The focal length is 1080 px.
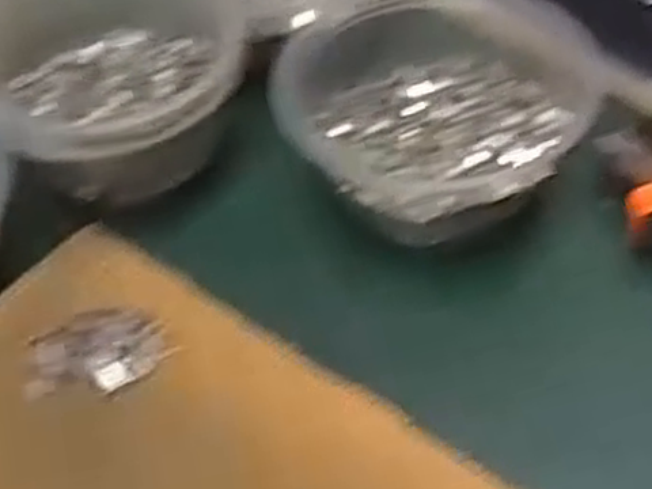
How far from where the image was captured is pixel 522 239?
1.588 feet

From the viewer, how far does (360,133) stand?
1.669ft

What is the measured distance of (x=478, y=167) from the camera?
0.47m

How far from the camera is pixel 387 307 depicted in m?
0.48

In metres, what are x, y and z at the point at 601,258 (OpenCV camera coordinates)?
(0.122, 0.007, 0.472)

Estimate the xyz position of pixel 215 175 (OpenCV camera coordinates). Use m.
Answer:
(-0.050, -0.032, 0.502)

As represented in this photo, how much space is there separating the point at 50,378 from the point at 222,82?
13.8 centimetres

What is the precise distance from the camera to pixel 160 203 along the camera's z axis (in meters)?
0.50

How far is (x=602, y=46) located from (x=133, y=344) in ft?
0.91

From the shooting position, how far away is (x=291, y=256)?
486mm

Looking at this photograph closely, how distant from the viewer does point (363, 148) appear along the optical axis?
0.50 meters

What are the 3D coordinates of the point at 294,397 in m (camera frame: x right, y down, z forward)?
(-0.011, 0.058, 0.428)

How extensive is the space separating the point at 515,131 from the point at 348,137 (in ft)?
0.26

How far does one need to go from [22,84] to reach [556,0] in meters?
0.27

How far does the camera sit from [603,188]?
0.48 meters

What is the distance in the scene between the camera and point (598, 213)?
0.48 meters

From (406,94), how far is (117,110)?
0.14 m
